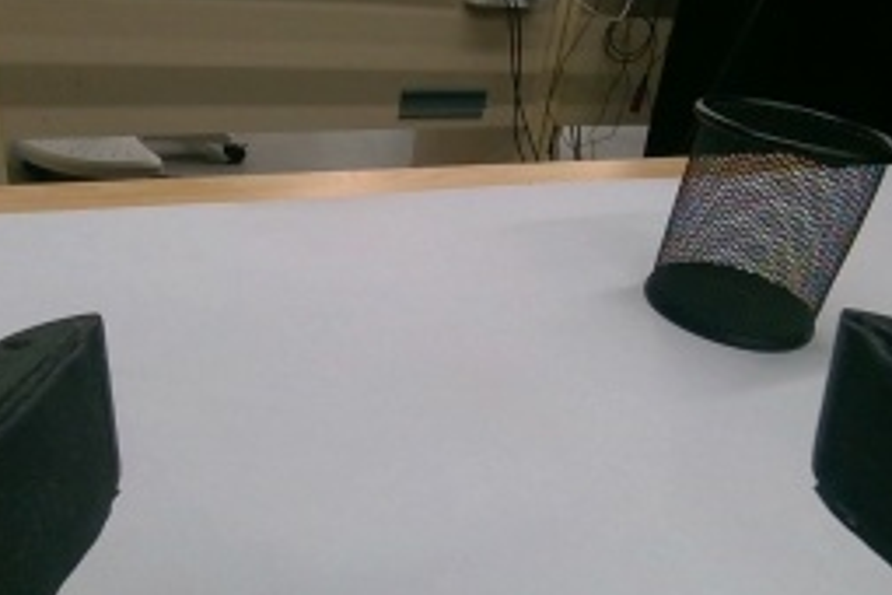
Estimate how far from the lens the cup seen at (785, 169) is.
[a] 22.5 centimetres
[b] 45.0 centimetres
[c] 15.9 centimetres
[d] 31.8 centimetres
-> d
